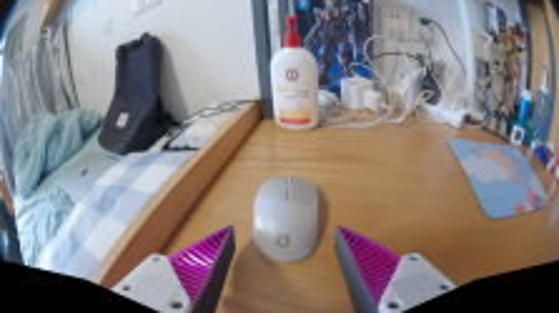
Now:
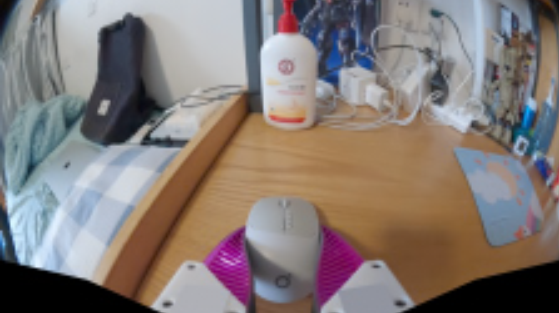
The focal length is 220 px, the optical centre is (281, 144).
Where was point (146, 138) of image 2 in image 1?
[165, 148]
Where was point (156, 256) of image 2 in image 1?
[179, 229]
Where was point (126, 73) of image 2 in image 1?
[145, 89]
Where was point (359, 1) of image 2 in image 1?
[353, 17]
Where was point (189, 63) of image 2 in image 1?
[204, 81]
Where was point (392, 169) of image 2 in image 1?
[387, 156]
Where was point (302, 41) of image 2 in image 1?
[304, 53]
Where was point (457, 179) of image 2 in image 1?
[450, 163]
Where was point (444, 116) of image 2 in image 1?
[438, 113]
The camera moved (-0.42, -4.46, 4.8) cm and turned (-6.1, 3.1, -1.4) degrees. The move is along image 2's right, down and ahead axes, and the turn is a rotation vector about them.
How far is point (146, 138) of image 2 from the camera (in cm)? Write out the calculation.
In image 1: (165, 148)
Lens distortion: too large to triangulate
Depth by eye ≈ 53.6 cm
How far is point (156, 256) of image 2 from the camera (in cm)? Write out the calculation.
In image 1: (179, 229)
Lens distortion: too large to triangulate
Depth by eye ≈ 17.9 cm
